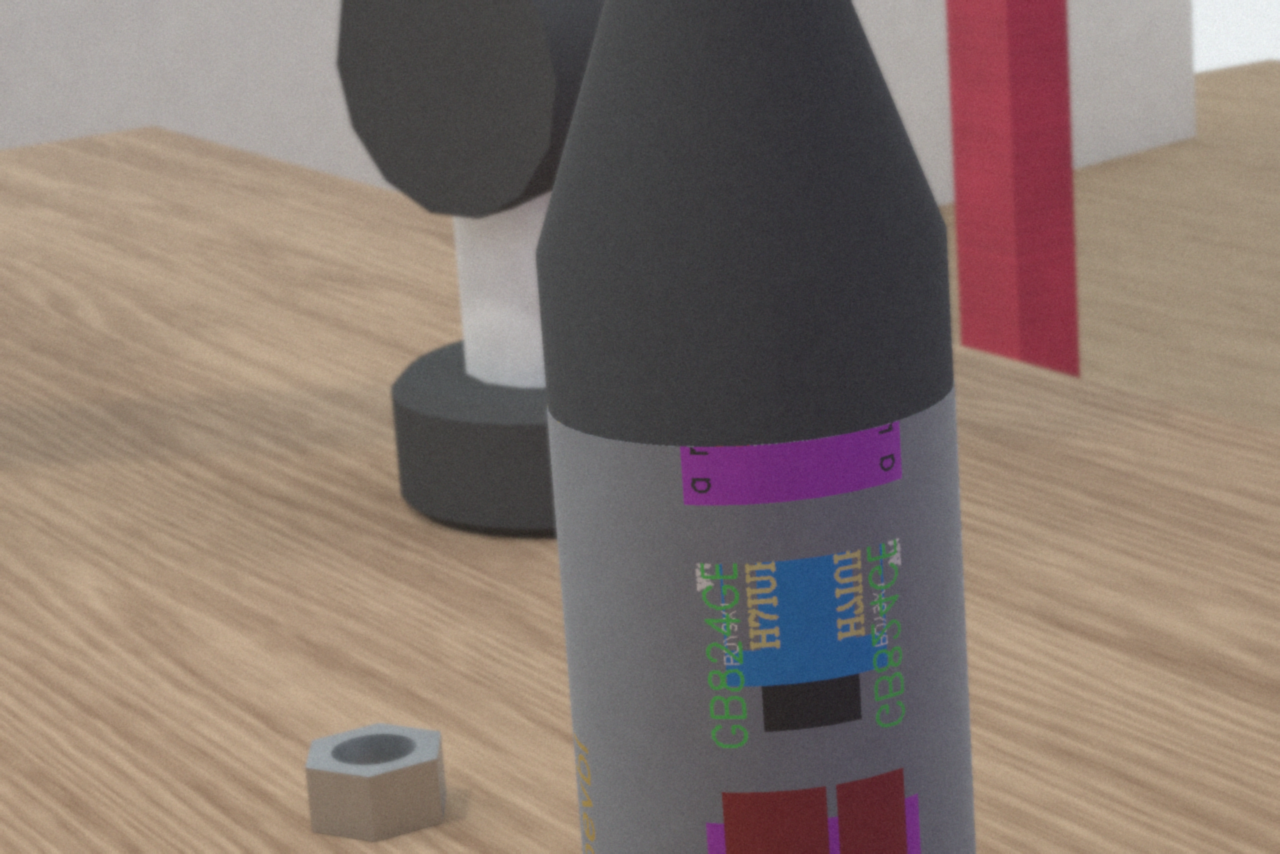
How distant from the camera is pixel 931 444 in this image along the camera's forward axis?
45.2 cm

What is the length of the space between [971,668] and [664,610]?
24.5cm

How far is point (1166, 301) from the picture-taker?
467.4 cm

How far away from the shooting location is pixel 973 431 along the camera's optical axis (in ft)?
2.835

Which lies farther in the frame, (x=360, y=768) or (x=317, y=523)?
(x=317, y=523)

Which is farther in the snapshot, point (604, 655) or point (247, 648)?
point (247, 648)

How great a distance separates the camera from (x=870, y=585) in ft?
1.469

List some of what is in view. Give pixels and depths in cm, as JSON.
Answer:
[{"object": "nut", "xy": [376, 782], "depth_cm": 60.8}]

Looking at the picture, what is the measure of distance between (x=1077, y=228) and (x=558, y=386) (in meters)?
4.821

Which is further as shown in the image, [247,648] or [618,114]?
[247,648]

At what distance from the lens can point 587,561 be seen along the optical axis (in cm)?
45.7

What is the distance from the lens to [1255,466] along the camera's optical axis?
2.668ft

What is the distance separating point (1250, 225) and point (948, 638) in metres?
4.785

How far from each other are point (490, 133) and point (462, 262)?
0.050 m

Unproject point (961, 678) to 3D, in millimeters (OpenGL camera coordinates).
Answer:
(48, -37, -469)

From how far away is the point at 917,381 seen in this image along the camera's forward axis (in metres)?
0.448

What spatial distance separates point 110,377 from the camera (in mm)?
994

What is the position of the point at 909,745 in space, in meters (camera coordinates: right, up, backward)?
(0.039, -0.046, -0.458)
